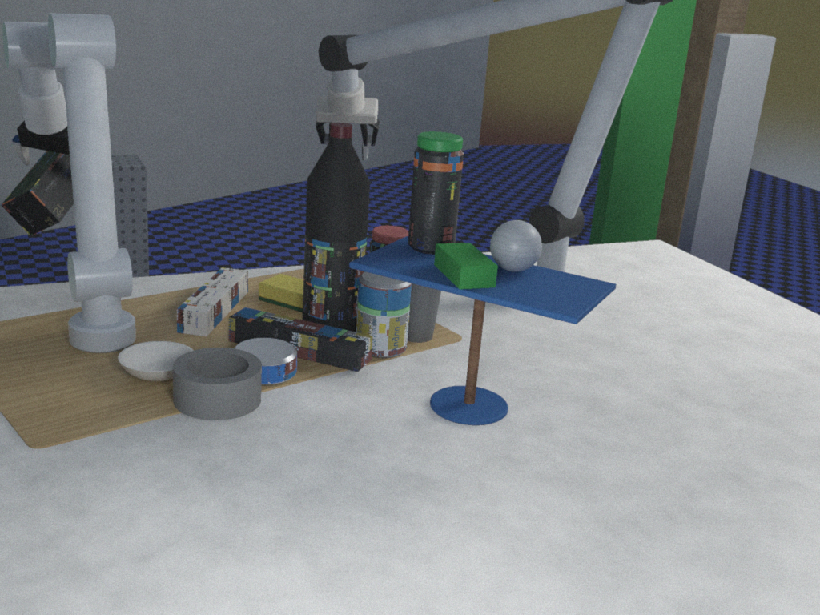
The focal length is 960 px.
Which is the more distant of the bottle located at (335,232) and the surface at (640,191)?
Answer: surface at (640,191)
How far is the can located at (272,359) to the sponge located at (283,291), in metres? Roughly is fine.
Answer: 0.3
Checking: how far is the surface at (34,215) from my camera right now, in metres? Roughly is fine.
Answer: 1.5
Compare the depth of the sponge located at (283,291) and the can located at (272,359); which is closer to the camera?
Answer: can
